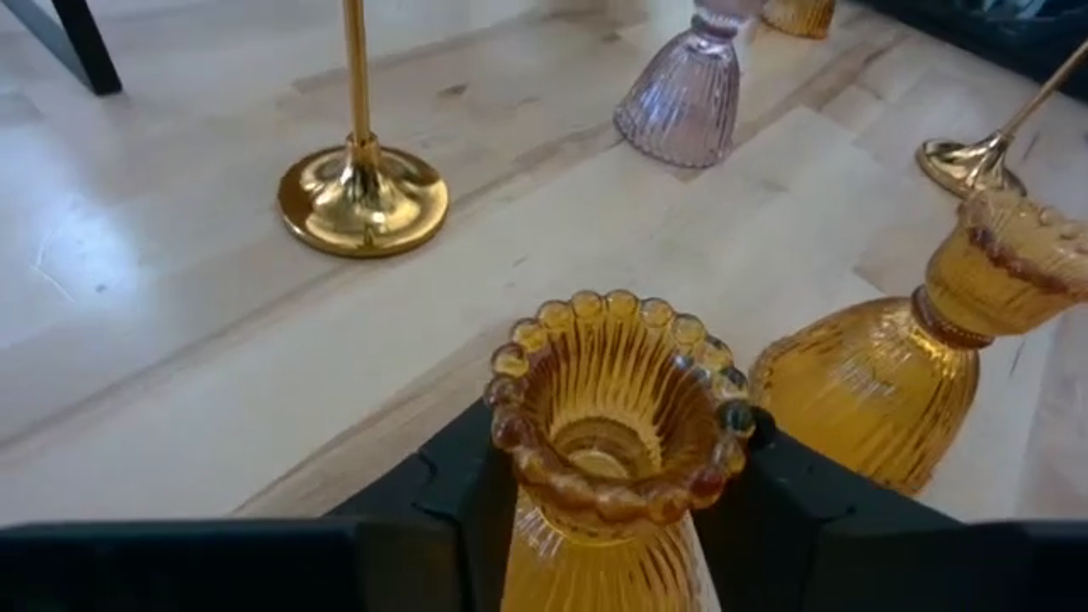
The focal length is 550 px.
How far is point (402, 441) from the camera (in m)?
0.172
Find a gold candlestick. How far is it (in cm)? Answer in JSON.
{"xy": [364, 196], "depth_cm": 21.8}
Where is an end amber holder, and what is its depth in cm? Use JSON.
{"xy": [617, 396], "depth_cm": 10.4}
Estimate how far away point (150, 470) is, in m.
0.151
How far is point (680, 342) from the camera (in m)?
0.094
